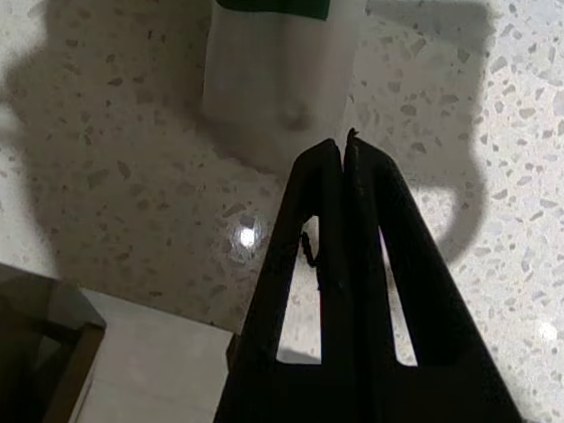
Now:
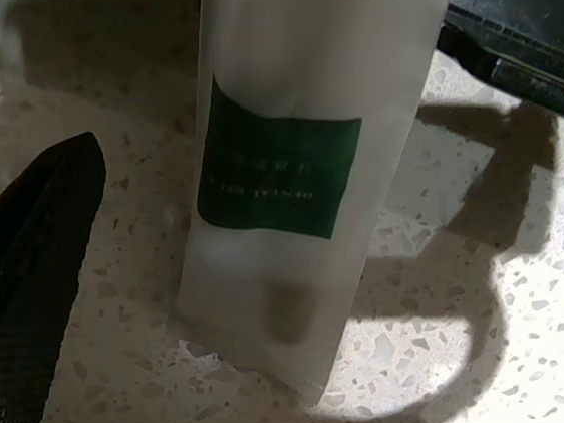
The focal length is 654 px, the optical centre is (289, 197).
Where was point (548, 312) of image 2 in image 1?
[535, 120]
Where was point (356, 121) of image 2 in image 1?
out of view
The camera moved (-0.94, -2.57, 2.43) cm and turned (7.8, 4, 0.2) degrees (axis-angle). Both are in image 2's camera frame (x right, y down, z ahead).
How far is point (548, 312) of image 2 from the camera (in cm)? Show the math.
In image 1: (535, 120)
Lens distortion: small
With the camera's turn undone = (535, 120) rotated by (-7.8, -4, -0.2) degrees = (483, 209)
Shift in y = 209 − 312 = -103 px
Pixels from centre = 209 − 197 = 12 px
Depth = (focal length × move down − pixels from centre × move ahead) ÷ shift = (654 × (-2.57) − 12 × 2.43) ÷ (-103) = (-1680.78 − 29.16) ÷ (-103) = -1709.94 ÷ (-103) = 16.6 cm
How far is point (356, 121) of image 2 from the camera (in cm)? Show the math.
In image 1: out of view, so can't triangulate
Depth ≈ 10.0 cm
